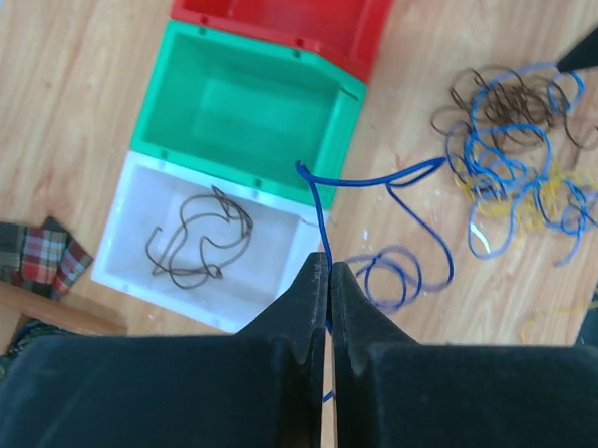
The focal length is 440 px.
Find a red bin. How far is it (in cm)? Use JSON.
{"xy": [313, 9], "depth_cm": 43.8}
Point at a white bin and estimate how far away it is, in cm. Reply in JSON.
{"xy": [225, 303], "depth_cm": 40.3}
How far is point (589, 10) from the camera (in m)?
0.398
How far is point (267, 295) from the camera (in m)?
0.435
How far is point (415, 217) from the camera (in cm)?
41.7
